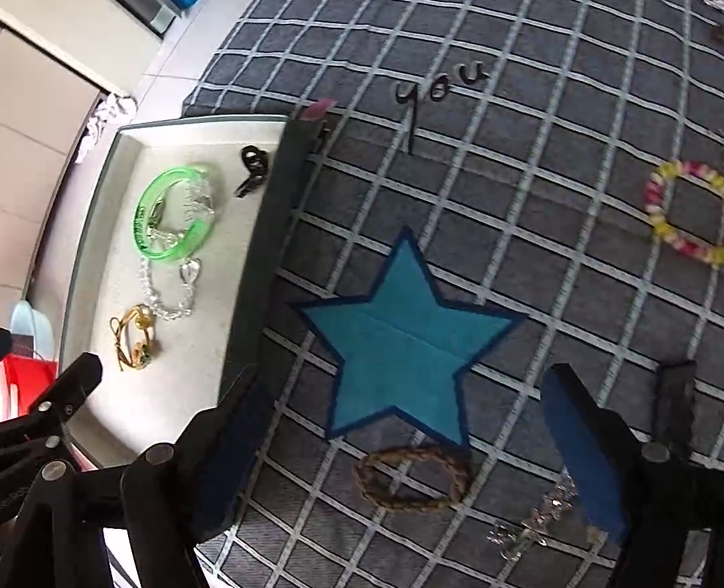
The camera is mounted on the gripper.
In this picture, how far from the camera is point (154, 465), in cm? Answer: 7.4 centimetres.
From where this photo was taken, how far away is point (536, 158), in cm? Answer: 21.4 centimetres.
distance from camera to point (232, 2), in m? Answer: 1.148 metres.
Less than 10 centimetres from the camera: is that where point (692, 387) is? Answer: No.
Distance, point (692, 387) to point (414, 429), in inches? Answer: 6.3 inches.
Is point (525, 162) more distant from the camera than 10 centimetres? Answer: Yes.
